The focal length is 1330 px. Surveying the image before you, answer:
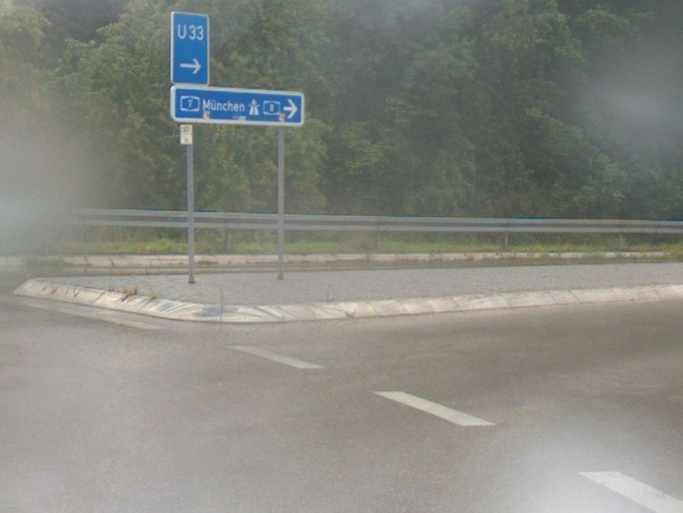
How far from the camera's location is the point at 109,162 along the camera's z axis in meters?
17.4

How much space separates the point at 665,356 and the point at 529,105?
2451 cm

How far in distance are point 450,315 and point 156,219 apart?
4.14 m

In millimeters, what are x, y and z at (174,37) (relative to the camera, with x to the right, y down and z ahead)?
(-2182, -2713, 17167)

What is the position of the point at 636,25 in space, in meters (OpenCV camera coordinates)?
(8.48, -6.33, 38.26)

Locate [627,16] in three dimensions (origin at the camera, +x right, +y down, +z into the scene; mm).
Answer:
(8318, -6665, 38706)

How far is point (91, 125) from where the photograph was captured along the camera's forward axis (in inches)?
684

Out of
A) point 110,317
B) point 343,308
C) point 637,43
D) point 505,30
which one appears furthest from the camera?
point 637,43

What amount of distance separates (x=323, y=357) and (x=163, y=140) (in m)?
3.58

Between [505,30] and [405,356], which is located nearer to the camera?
[405,356]

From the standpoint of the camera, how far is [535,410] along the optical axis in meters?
9.46

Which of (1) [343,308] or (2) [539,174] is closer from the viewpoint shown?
(1) [343,308]

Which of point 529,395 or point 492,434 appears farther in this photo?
point 529,395

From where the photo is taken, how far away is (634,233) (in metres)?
39.1

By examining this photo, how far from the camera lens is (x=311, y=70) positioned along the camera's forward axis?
18135mm

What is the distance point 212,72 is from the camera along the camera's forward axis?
17.8 m

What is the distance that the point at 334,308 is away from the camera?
612 inches

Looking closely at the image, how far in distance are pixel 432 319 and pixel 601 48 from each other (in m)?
23.7

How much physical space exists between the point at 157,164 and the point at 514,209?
20.6m

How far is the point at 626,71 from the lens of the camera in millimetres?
39548

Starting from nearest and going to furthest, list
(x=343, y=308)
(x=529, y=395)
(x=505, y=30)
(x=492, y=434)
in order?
(x=492, y=434) < (x=529, y=395) < (x=343, y=308) < (x=505, y=30)

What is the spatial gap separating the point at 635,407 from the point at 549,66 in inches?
1173

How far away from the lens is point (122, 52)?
17361 mm
